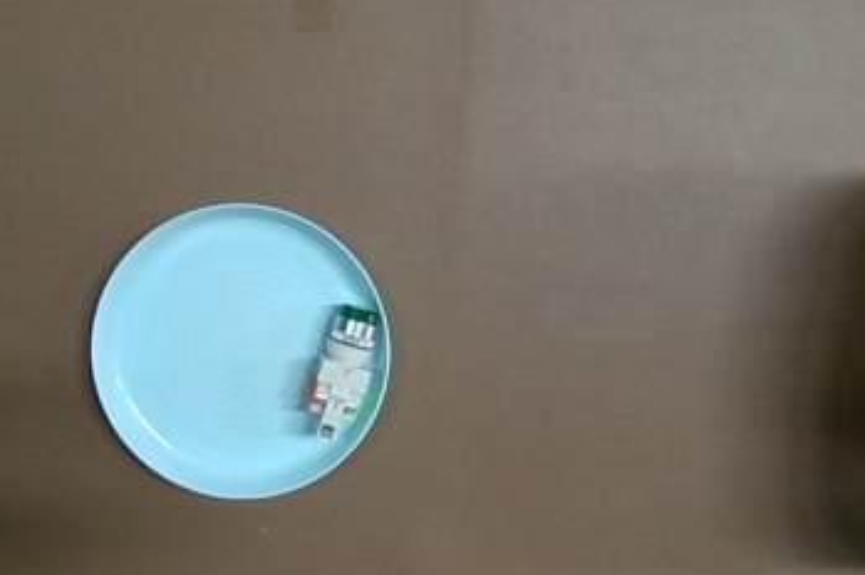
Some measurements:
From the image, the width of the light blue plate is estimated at 18 centimeters.
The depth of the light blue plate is 60 centimeters.
